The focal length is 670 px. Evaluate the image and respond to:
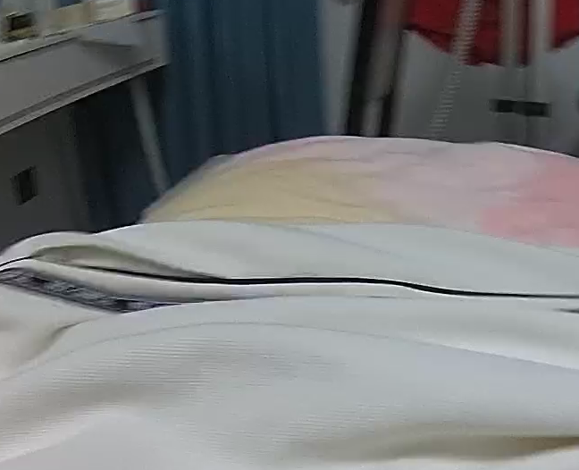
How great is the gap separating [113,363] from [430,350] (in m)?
0.141

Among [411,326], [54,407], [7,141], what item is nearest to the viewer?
[54,407]

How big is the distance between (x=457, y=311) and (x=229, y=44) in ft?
5.725

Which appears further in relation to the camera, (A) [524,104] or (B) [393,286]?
(A) [524,104]

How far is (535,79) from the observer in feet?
4.006

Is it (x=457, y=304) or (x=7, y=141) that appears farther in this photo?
(x=7, y=141)

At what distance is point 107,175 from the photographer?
7.228ft

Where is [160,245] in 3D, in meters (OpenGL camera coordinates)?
(-0.086, -0.005, -0.440)

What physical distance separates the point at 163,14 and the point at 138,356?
181.9 centimetres

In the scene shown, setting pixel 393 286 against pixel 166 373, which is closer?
pixel 166 373

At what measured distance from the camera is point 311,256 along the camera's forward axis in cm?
43.8

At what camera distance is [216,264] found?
1.426 ft

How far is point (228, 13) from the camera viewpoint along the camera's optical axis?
1928mm

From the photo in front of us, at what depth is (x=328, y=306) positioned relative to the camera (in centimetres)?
36.9

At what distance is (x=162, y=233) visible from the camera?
446 mm

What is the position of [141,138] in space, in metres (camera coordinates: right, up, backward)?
(-0.468, 0.311, -2.050)

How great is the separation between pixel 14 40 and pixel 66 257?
1.513 metres

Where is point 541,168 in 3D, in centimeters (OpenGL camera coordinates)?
(24.9, 7.3, -63.8)

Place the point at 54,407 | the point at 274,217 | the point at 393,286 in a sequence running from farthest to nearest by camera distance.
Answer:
the point at 274,217, the point at 393,286, the point at 54,407

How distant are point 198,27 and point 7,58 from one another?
2.469 feet

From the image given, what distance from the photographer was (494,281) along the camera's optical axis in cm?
42.5

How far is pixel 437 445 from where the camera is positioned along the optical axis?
0.268 m

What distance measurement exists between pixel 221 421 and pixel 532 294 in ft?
0.734
